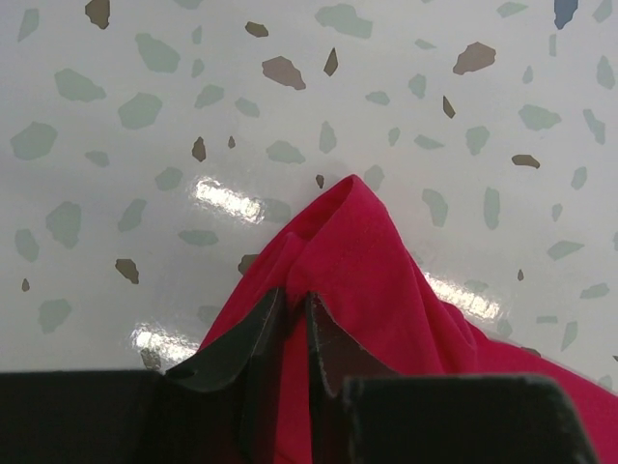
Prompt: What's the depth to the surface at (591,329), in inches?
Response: 7.0 inches.

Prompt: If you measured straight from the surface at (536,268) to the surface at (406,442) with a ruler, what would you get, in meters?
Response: 0.176 meters.

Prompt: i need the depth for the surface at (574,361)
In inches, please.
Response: 7.0 inches.

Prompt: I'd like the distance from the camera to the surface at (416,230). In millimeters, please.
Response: 172 millimeters.

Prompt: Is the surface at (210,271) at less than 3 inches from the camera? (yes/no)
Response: No.

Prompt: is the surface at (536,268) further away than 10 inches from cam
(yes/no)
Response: No.

